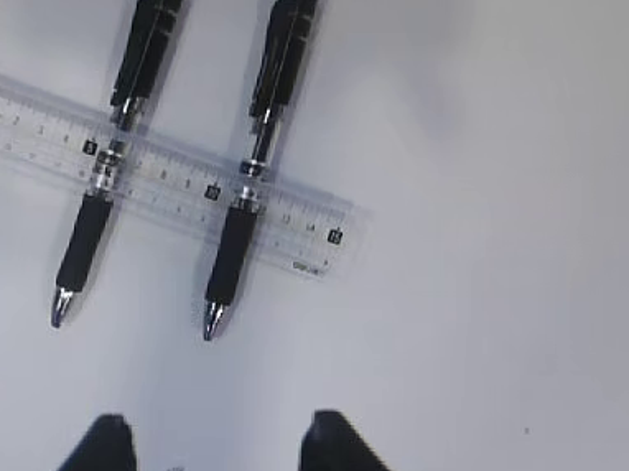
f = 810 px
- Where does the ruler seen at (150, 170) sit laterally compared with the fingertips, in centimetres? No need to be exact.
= 2 left
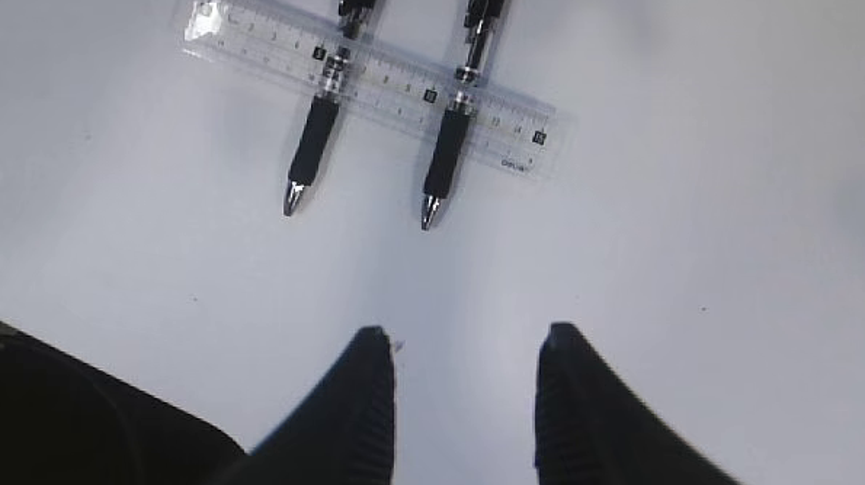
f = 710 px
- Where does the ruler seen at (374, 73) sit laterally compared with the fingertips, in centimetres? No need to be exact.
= 3 left
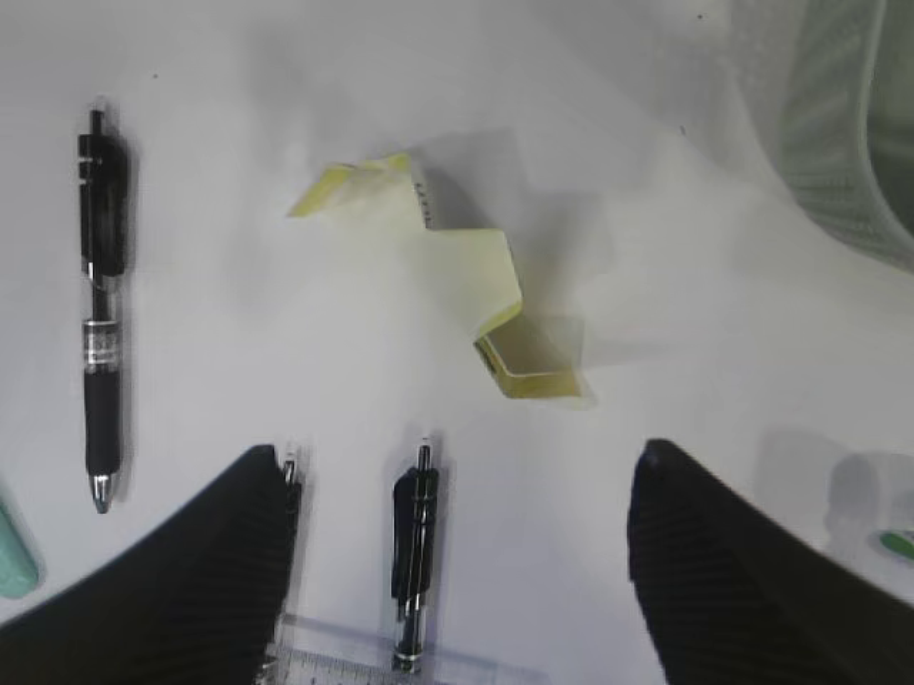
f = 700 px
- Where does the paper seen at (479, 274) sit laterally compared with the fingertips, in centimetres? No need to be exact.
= 1 right
